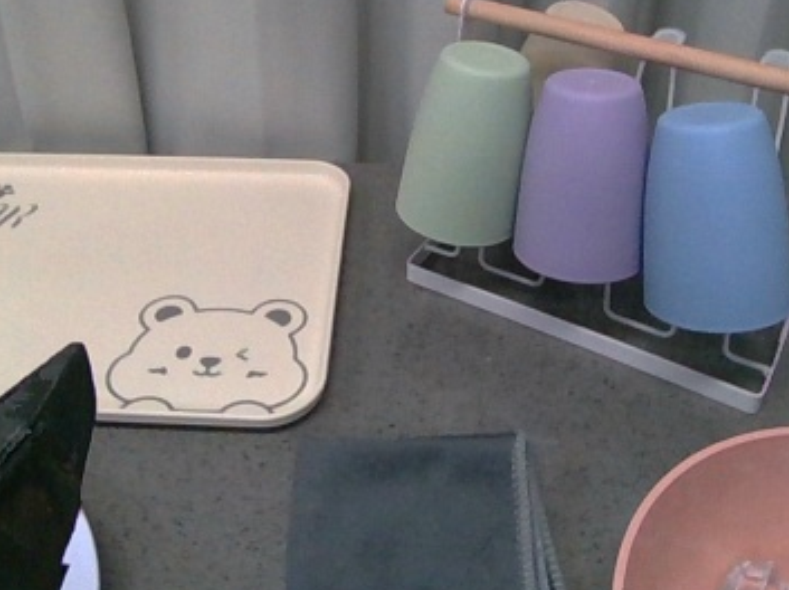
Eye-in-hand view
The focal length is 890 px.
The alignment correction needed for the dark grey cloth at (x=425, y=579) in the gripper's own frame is 1.6 centimetres to the right and 29.1 centimetres down.
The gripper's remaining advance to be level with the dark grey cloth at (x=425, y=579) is 17.7 centimetres.
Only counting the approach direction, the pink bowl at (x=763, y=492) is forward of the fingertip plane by 17.4 centimetres.
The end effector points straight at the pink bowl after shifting 15.4 centimetres to the right and 22.9 centimetres down.
